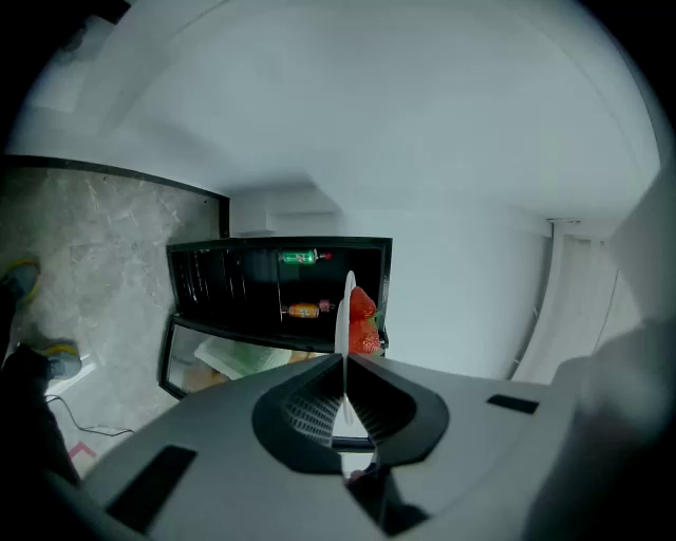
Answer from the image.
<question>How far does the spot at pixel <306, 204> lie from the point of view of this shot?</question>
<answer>90.1 centimeters</answer>
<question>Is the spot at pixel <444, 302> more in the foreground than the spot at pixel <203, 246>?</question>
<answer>no</answer>
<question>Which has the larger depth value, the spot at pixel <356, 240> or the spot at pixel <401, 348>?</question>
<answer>the spot at pixel <401, 348></answer>
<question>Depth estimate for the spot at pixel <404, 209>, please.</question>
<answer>88.1 centimeters</answer>
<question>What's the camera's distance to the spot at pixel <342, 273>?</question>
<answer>67.6 centimeters</answer>
